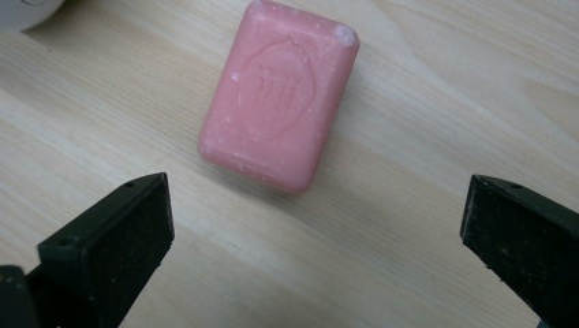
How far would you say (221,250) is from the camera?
152 millimetres

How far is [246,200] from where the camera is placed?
152 mm

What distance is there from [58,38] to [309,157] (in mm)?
157

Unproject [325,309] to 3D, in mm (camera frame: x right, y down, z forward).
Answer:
(18, 73, 147)

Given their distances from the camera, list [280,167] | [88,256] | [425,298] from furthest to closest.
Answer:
1. [425,298]
2. [280,167]
3. [88,256]

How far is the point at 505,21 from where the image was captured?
5.77 inches

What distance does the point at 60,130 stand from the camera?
16.1 centimetres

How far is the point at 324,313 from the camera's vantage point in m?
0.147

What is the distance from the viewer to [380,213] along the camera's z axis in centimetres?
14.7

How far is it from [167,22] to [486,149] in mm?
178

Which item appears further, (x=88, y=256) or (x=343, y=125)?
(x=343, y=125)

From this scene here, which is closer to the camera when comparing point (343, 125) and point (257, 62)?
point (257, 62)

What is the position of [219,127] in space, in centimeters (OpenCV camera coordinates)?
(-2.9, -1.5, 12.5)

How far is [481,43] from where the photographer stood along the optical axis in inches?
5.80

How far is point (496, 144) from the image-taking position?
145mm

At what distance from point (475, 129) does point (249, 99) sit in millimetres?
111

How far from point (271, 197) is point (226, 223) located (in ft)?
0.088
